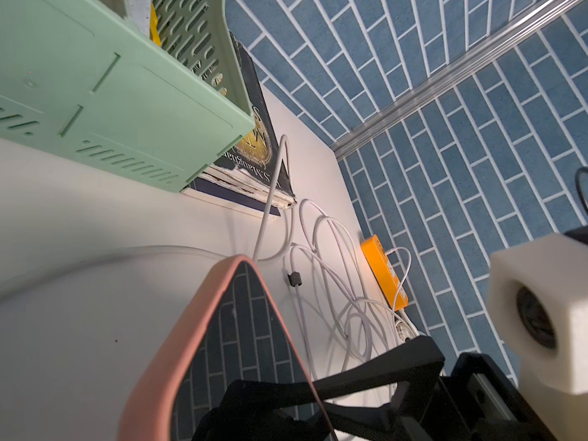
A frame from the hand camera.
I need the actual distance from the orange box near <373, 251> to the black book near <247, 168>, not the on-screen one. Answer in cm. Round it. 37cm
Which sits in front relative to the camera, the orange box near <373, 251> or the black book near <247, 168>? the black book
